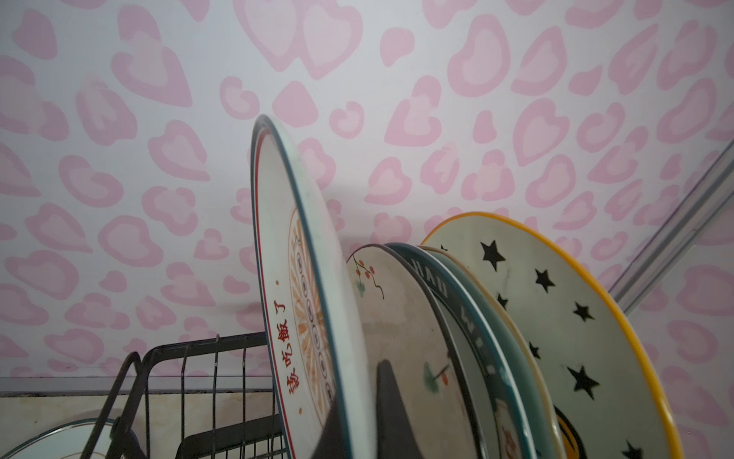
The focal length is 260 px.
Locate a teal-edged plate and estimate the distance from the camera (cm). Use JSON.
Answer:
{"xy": [518, 363], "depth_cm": 10.9}

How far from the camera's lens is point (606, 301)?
0.118 meters

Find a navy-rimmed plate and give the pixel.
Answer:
[440, 290]

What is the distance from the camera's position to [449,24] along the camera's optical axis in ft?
0.872

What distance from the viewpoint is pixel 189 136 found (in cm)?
28.3

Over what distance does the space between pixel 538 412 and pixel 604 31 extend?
0.383m

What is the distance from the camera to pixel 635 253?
1.454 feet

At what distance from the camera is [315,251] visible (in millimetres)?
69

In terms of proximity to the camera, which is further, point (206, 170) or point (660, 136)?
point (660, 136)

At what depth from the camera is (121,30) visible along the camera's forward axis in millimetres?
236

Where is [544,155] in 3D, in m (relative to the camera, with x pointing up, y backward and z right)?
(0.094, -0.343, 0.241)

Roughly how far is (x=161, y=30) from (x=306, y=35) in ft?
0.440

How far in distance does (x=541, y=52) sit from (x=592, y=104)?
3.91 inches

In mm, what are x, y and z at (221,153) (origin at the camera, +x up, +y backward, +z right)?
(84, -295, -165)

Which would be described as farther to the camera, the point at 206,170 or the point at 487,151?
the point at 487,151

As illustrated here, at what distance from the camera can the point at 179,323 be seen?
0.399 meters

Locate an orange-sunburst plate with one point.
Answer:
(302, 310)

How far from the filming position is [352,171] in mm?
324

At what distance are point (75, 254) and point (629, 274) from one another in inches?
33.55

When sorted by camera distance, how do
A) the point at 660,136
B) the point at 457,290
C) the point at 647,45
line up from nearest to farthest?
the point at 457,290
the point at 647,45
the point at 660,136

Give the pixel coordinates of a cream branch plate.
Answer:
(397, 318)
